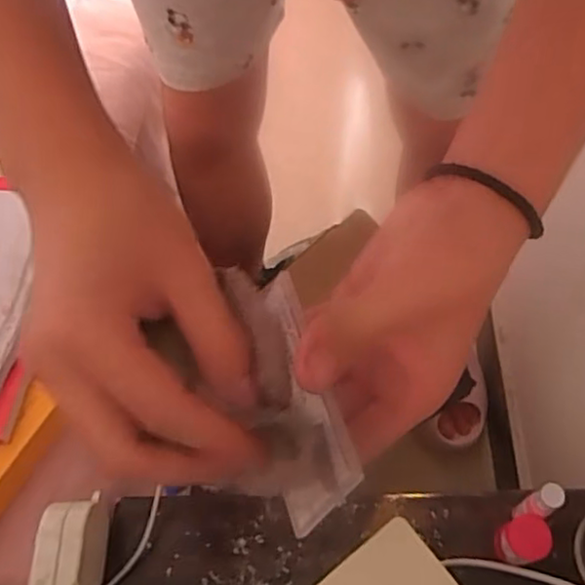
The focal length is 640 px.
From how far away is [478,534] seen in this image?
0.464 metres

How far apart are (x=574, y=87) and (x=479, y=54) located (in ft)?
1.000

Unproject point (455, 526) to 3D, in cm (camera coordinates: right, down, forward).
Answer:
(12.3, 17.1, 46.5)

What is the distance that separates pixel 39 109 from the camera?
259 mm

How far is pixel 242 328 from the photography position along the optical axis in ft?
0.841

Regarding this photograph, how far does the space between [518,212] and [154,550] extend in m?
0.343

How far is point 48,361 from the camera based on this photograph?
0.753ft

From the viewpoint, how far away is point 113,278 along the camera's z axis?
0.233m

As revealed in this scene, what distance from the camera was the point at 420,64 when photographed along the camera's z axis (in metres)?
0.550

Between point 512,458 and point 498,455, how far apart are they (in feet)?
0.093

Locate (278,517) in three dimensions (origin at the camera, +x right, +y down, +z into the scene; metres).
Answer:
(-0.007, 0.160, 0.467)

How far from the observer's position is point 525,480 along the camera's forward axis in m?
0.836

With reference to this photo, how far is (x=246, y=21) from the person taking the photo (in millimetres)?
531

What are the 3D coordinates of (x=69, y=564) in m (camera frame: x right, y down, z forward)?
(-0.129, 0.161, 0.403)

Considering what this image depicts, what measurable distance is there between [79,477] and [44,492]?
0.078 ft

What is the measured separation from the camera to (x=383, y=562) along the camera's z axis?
42.1 centimetres

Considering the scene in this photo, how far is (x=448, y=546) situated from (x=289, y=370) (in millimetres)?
278

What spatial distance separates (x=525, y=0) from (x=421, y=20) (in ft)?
0.798
